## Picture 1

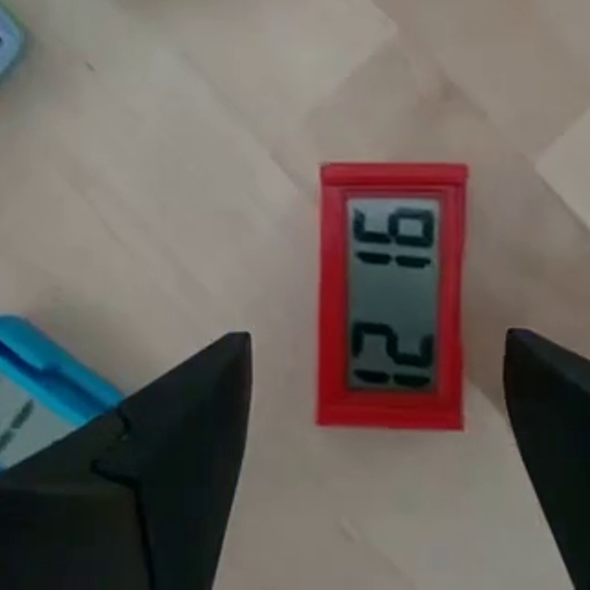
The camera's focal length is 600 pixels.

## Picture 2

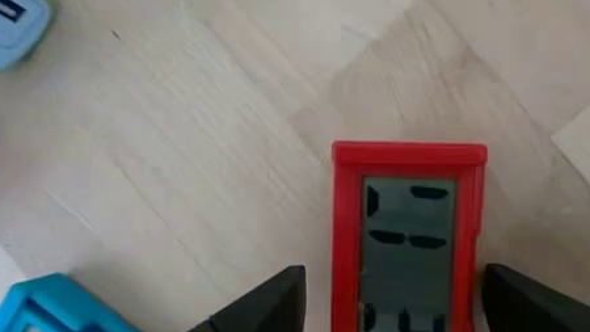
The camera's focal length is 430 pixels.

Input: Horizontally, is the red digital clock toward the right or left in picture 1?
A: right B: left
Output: A: right
